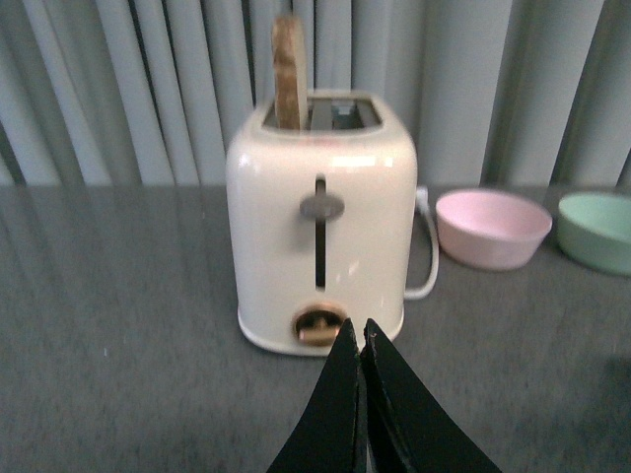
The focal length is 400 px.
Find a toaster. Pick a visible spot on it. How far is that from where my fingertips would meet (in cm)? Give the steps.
Where the fingertips would meet: at (349, 325), depth ≈ 10.2 cm
Toaster: at (320, 194), depth ≈ 21.9 cm
Ahead = object depth - fingertip depth = 21.9 - 10.2 = 11.7 cm
Right of the fingertips ≈ -0.6 cm
Down from the fingertips ≈ -4.8 cm
Straight-line distance = sqrt(ahead^2 + right^2 + down^2) = sqrt(11.7^2 + (-0.6)^2 + (-4.8)^2) = 12.7 cm
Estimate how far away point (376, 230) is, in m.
0.243
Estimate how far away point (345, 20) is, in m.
0.495
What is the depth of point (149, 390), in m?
0.276
